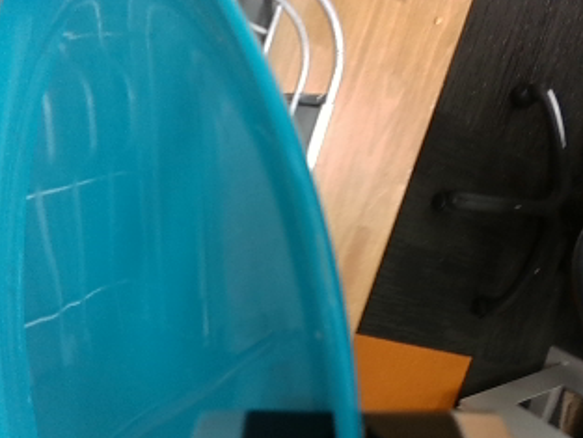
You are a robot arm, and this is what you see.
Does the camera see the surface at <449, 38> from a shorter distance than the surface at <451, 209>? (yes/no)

Yes.

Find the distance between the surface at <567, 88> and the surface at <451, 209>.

54 cm.

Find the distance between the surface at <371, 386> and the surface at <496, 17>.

101 cm.

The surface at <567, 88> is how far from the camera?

161 cm.

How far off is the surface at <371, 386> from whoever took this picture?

152 cm.

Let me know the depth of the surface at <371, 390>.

152 cm.

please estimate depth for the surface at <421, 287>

152 cm.

